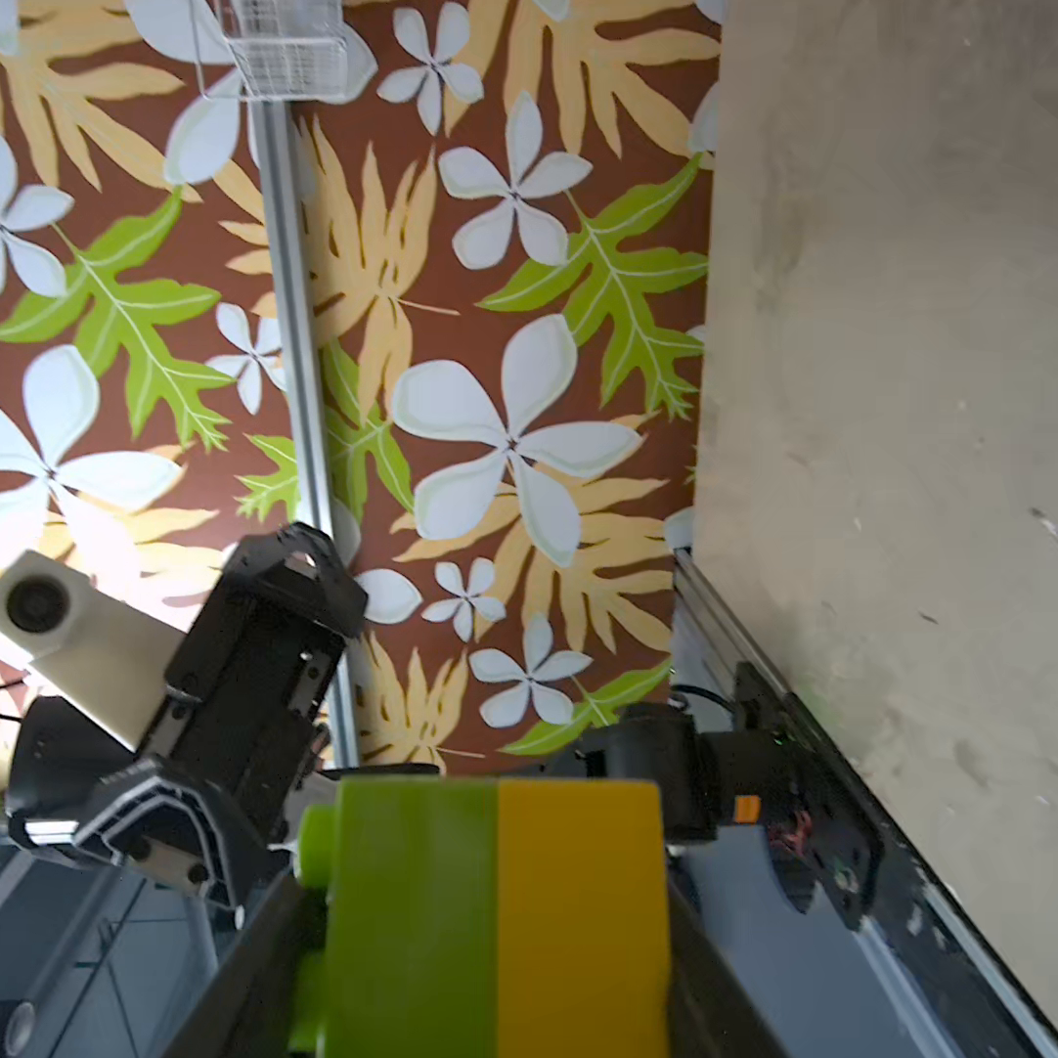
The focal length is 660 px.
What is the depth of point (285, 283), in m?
0.636
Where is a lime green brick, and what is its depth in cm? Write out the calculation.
Pixel: (394, 1004)
Edge pixels: (325, 945), (494, 947)
Apparent size = √((494 - 325)² + (947 - 945)²) = 169 px
True size ≈ 1.9 cm
Depth = focal length × true size / apparent size = 660 × 1.9 / 169 = 7.4 cm
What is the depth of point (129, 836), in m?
0.231
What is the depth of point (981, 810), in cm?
31.1
